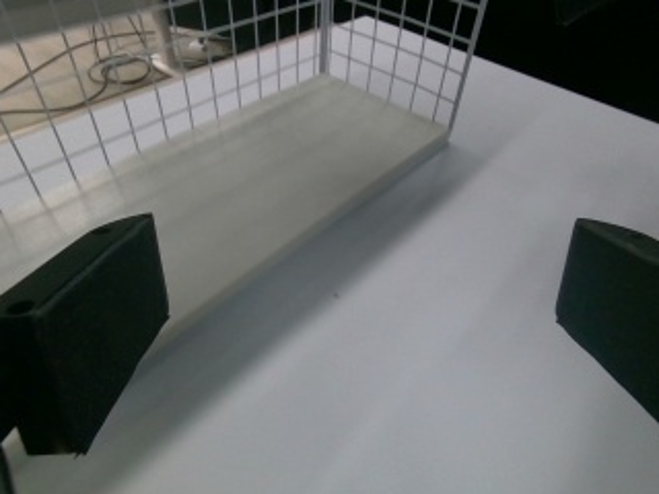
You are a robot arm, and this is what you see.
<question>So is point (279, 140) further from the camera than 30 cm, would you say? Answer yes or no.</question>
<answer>yes</answer>
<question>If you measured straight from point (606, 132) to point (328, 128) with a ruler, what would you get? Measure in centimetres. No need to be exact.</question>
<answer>around 29 cm</answer>
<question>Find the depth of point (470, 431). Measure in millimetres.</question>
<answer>around 220 mm</answer>
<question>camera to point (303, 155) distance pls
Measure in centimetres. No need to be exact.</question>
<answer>around 35 cm</answer>
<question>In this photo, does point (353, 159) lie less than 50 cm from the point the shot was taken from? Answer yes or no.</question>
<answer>yes</answer>
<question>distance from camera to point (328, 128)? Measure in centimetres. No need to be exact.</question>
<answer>around 39 cm</answer>
